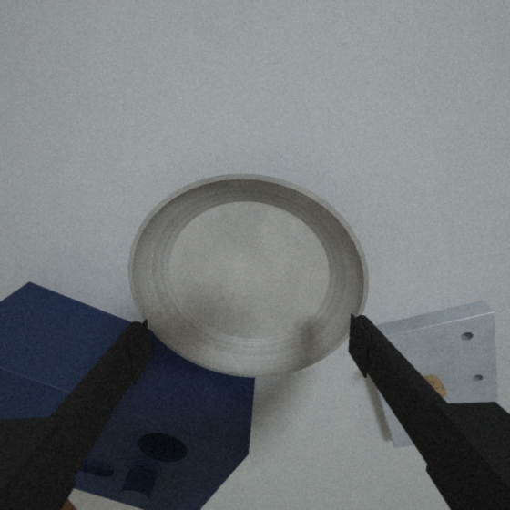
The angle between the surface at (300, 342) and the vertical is 47°.
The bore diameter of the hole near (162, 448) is 34 millimeters.
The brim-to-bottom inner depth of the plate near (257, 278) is 20 millimeters.
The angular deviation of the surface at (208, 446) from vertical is 89°.
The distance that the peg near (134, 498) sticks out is 15 millimeters.
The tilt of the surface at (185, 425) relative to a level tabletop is 90°.
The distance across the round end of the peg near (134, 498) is 21 millimeters.
